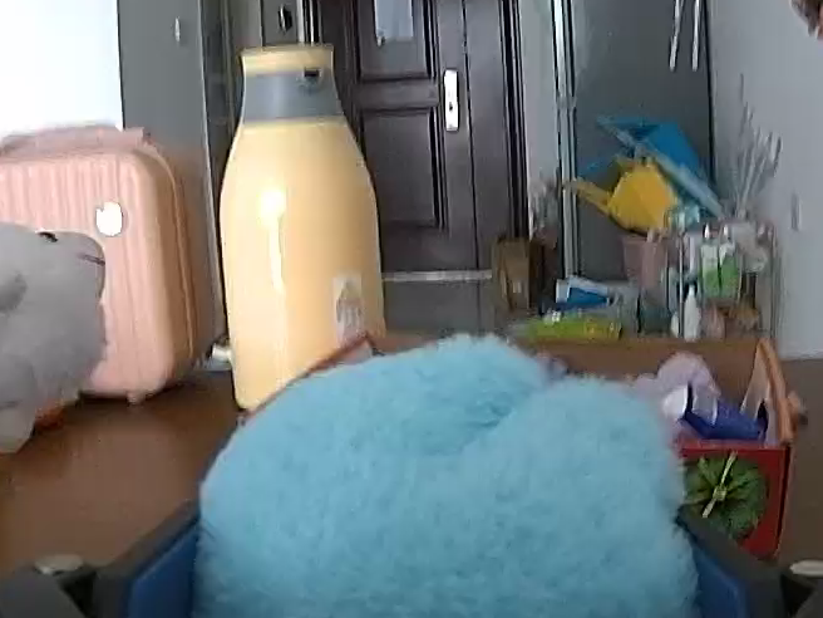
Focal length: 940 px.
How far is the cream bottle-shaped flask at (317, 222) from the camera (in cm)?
82.2
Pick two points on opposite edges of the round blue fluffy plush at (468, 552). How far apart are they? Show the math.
Real span ≈ 6.9 cm
Opposite edges: (196, 589), (678, 524)
Apparent span = √((678 − 196)² + (589 − 524)²) = 486 px
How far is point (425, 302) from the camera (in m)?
4.626
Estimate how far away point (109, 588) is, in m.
0.110
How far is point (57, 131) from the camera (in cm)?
89.7
